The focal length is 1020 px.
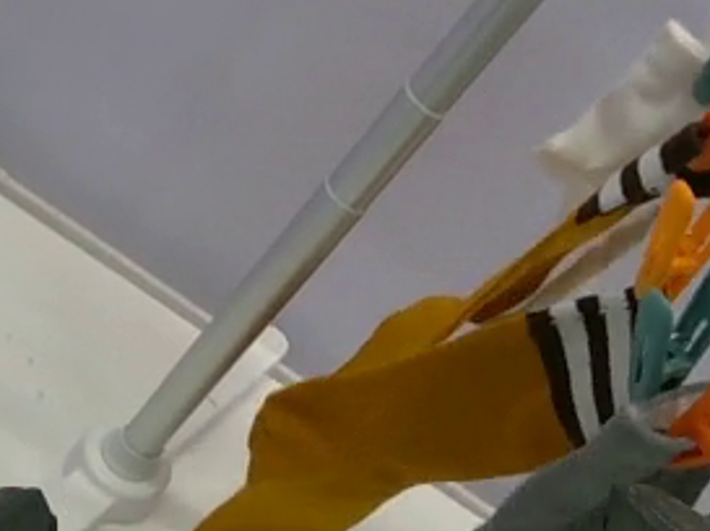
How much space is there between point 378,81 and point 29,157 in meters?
0.262

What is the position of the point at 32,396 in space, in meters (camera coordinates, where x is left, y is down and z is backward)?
(0.193, 0.079, -0.605)

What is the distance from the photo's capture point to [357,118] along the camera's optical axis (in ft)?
2.200

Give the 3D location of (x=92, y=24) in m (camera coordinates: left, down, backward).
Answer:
(0.170, -0.153, -0.682)

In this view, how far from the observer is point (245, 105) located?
26.96 inches

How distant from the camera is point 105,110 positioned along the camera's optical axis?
71.0 centimetres

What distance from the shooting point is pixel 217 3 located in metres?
0.657

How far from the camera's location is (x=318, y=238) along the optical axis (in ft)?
1.542

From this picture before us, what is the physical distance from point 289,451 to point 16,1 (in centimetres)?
37.5

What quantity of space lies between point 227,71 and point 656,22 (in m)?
0.266

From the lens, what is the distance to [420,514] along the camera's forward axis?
722 mm

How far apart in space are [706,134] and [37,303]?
17.69 inches

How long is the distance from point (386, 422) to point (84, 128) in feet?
1.247

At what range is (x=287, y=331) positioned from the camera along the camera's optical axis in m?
0.757

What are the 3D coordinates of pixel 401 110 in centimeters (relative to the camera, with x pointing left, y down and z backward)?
(-2.0, -6.3, -43.5)

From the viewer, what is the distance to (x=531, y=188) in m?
0.664

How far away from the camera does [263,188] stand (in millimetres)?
710

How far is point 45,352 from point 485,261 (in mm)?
293
